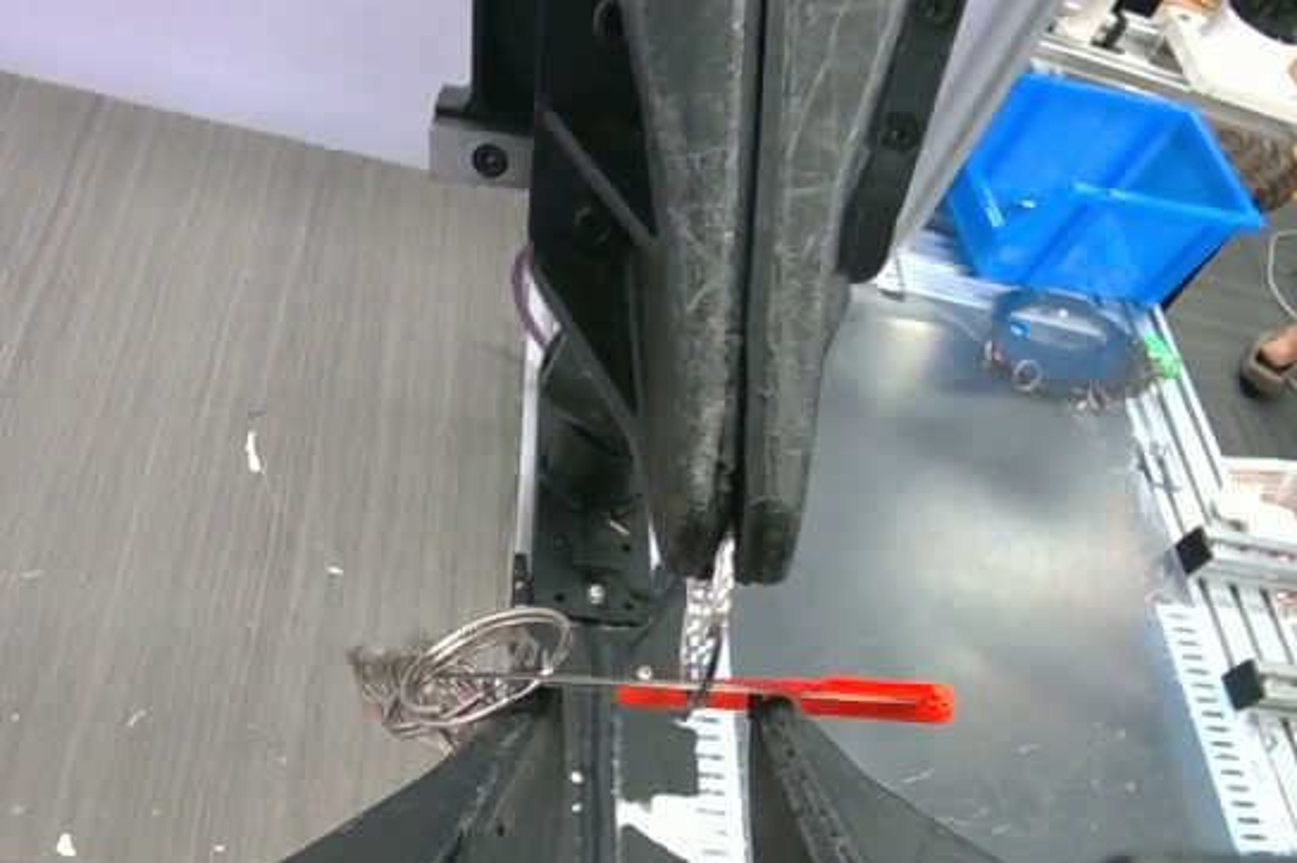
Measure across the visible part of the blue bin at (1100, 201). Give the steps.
Physical span ~ 18.5 cm
Edge pixels: (1090, 294), (1124, 94)
Apparent span = sqrt((1124 - 1090)**2 + (294 - 94)**2) = 203 px
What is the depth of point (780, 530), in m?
0.11
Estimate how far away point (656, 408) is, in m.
0.12
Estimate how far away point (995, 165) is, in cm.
93.6
